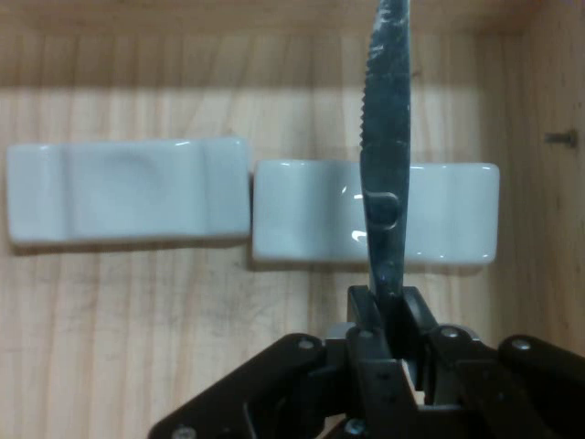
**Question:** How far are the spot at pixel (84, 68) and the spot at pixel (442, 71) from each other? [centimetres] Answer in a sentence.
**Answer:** The Euclidean distance from the spot at pixel (84, 68) to the spot at pixel (442, 71) measures 17.3 cm.

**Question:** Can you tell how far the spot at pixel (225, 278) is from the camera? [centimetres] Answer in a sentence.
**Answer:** Seen from the camera, the spot at pixel (225, 278) lies at a depth of 25.4 cm.

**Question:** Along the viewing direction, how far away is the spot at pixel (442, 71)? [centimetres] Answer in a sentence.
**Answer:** Relative to the camera, the spot at pixel (442, 71) sits at a depth of 27.0 cm.

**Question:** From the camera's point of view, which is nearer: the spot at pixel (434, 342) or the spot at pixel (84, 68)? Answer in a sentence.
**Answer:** Between the spot at pixel (84, 68) and the spot at pixel (434, 342), the nearer to the camera turns out to be the spot at pixel (434, 342).

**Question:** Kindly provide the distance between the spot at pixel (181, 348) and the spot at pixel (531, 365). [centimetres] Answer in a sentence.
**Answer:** The distance separating the spot at pixel (181, 348) and the spot at pixel (531, 365) is roughly 16.4 cm.

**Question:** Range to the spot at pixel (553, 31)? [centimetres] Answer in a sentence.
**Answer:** In this image, the depth of the spot at pixel (553, 31) is roughly 23.8 cm.

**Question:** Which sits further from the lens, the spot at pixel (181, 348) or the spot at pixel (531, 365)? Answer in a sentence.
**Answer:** Of the spot at pixel (531, 365) and the spot at pixel (181, 348), the one farther from the camera is the spot at pixel (181, 348).

